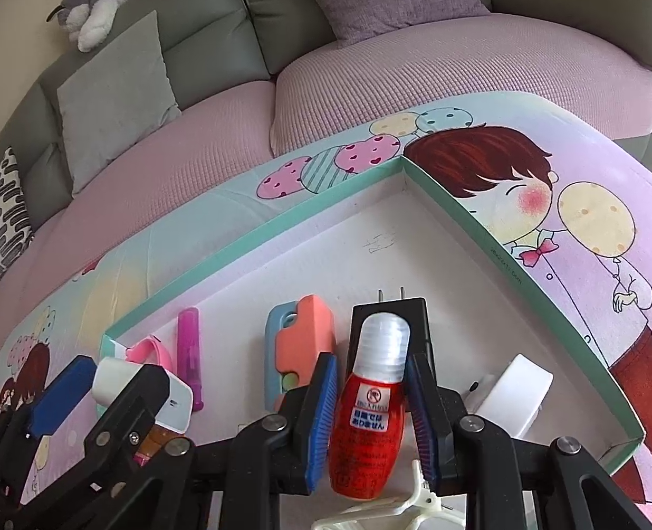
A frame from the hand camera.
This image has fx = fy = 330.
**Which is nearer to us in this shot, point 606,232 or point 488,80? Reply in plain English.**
I'd say point 606,232.

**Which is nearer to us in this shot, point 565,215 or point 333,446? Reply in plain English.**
I'd say point 333,446.

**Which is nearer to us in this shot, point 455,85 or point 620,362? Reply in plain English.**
I'd say point 620,362.

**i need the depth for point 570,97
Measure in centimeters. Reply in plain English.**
I'd say 34.4 cm.

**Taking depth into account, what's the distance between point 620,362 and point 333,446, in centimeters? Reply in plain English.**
They're about 14.7 cm apart.

